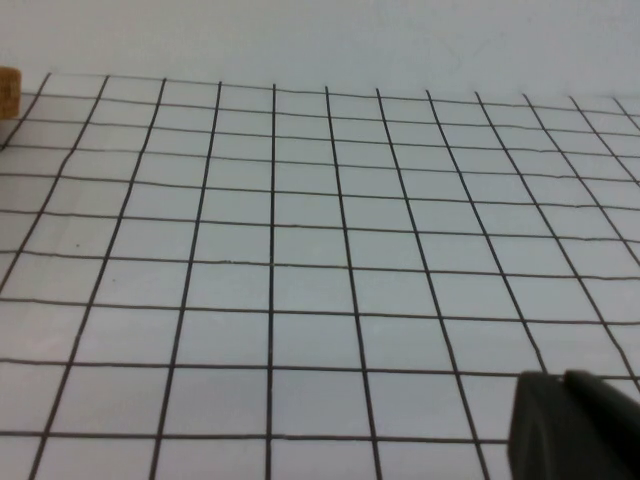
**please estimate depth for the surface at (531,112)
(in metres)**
0.644 m

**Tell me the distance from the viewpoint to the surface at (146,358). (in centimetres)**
32.8 cm

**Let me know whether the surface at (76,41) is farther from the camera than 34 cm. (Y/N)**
Y

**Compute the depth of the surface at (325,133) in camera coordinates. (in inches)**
21.6 in

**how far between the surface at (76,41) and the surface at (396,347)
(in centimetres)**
40.3 cm

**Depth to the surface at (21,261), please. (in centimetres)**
37.1 cm

